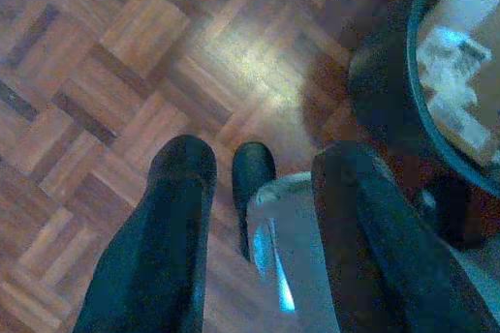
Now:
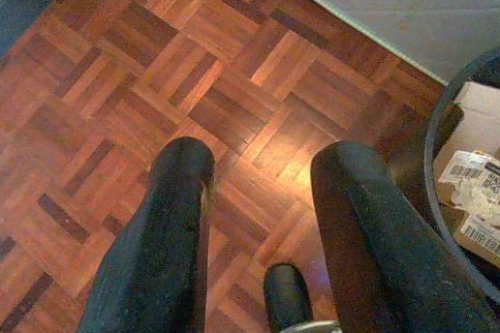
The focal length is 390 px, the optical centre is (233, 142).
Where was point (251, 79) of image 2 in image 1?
out of view
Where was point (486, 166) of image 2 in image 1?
[460, 46]
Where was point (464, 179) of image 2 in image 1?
[436, 59]
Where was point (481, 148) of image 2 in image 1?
[459, 24]
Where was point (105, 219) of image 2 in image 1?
[54, 95]
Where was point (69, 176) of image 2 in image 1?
[9, 46]
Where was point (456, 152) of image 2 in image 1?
[434, 28]
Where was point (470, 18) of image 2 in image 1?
out of view
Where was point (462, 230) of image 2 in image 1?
[429, 108]
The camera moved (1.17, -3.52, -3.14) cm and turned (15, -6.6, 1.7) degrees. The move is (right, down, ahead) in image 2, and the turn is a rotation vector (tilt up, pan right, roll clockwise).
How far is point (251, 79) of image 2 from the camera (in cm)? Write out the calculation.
In image 1: out of view, so can't triangulate
Estimated depth ≈ 69.5 cm
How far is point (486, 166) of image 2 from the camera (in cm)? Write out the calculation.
In image 1: (460, 46)
Lens distortion: small
With the camera's turn undone = (460, 46) rotated by (-15, 6.6, -1.7) degrees = (514, 139)
Disparity in x = 514 - 486 = 28 px
Pixels from centre = 514 - 233 = 281 px
Depth = (focal length × move right - pixels from centre × move ahead) / disparity = (390 × 1.17 - 281 × (-3.14)) / 28 = (456.3 - (-882.34)) / 28 = 1338.64 / 28 = 47.8 cm
